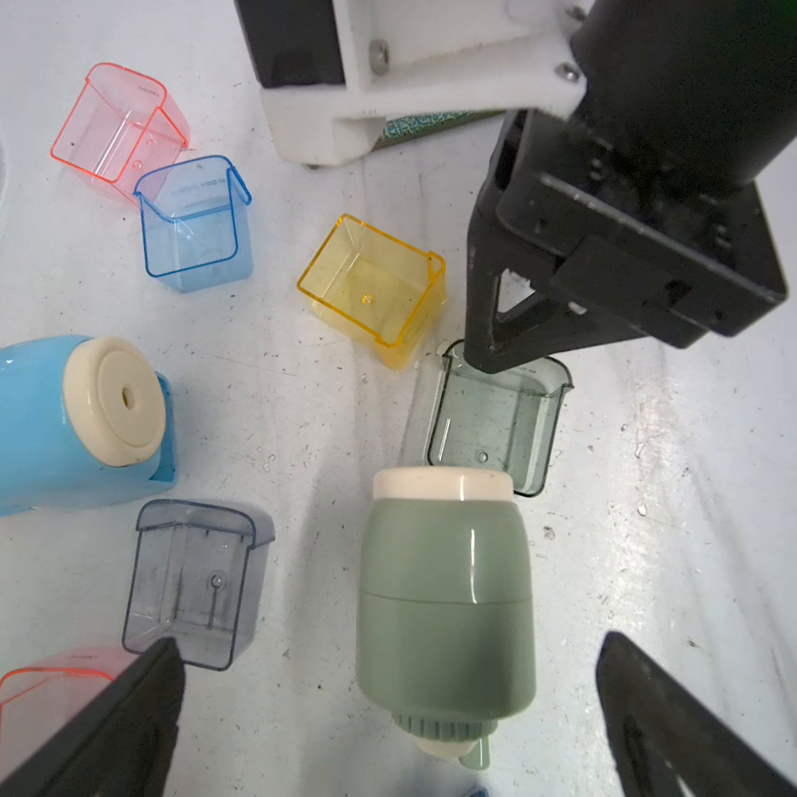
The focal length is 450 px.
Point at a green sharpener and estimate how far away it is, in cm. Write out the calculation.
Location: (447, 600)
Edges: (357, 621), (533, 619)
Apparent size = sqrt((533 - 357)^2 + (621 - 619)^2) = 176 px
True size: about 5.1 cm
Distance = focal length * true size / apparent size = 450 * 5.1 / 176 = 13.0 cm
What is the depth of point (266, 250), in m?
0.249
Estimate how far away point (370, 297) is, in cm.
23.5
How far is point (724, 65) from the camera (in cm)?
8.8
